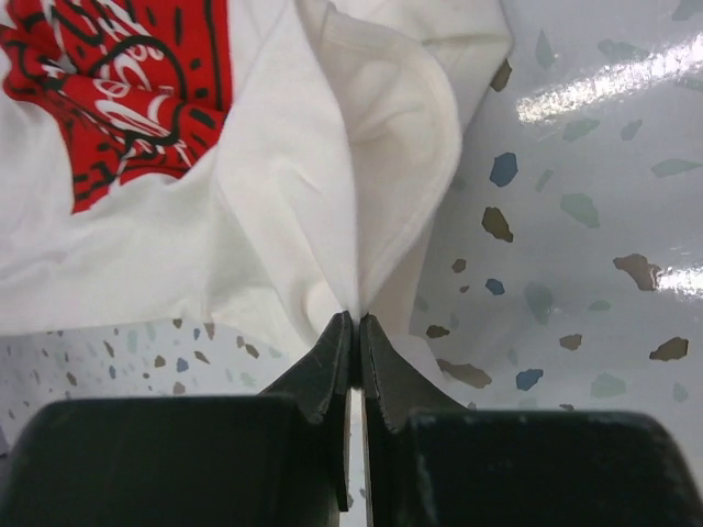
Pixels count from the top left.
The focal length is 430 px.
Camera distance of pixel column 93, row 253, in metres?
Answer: ~0.373 metres
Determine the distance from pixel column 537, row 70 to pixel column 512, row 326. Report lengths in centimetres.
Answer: ~11.8 centimetres
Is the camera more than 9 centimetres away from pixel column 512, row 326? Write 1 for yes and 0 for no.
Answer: 1
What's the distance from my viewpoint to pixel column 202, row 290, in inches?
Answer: ~12.2 inches
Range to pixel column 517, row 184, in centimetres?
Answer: ~19.9 centimetres
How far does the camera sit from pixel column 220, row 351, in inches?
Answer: ~13.3 inches
